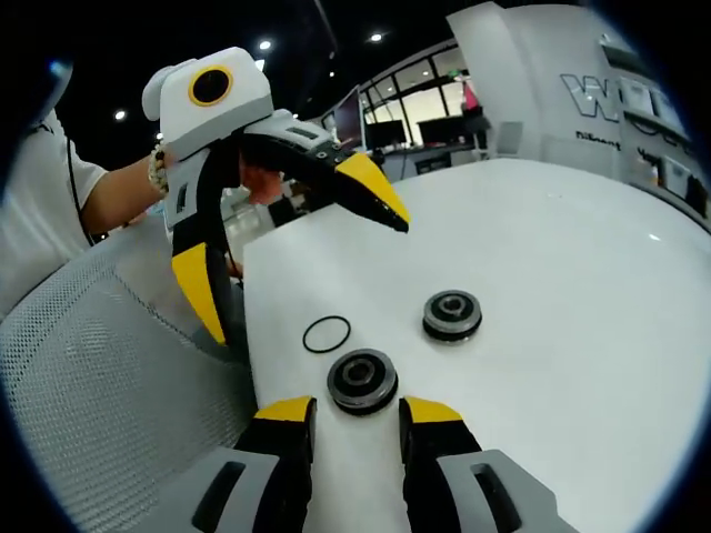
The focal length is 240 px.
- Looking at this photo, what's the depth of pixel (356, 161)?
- 117 millimeters
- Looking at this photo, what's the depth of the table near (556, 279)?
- 168 millimeters
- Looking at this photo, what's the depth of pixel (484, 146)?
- 1870 millimeters
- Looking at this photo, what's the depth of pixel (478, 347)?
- 144 millimeters
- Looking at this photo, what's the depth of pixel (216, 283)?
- 98 millimeters
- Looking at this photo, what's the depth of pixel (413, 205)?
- 437 millimeters
